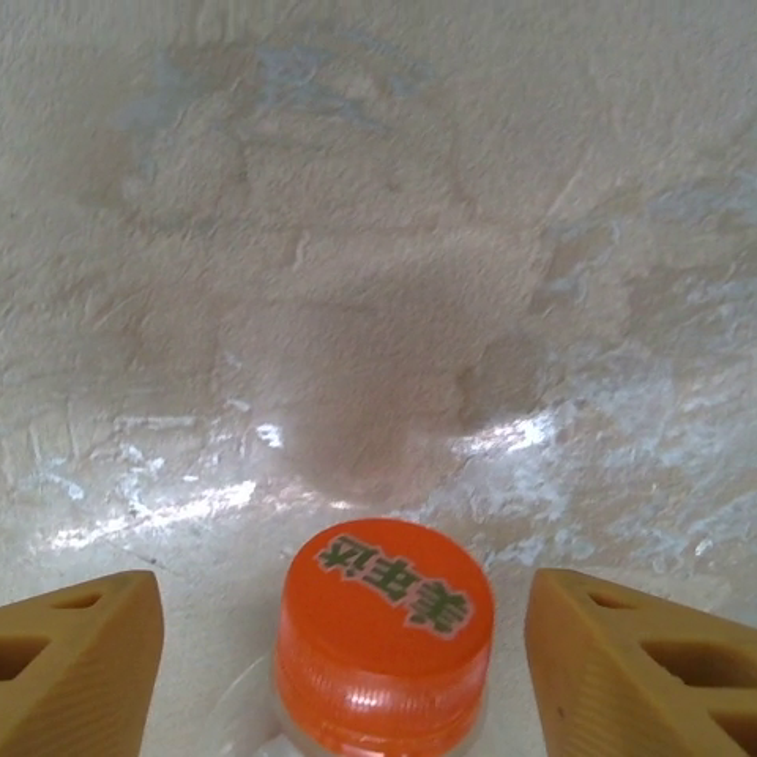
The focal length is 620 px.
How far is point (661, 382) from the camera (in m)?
0.108
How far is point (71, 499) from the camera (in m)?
0.117
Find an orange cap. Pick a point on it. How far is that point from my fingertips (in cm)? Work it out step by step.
Where the fingertips would meet: at (344, 598), depth ≈ 9.4 cm
Orange cap: at (384, 607), depth ≈ 8.2 cm
Forward = object depth - fingertip depth = 8.2 - 9.4 = -1.2 cm
Right of the fingertips ≈ 0.5 cm
Down from the fingertips ≈ -0.3 cm
Total distance = sqrt(forward^2 + right^2 + down^2) = sqrt((-1.2)^2 + 0.5^2 + (-0.3)^2) = 1.3 cm
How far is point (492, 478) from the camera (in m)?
0.116
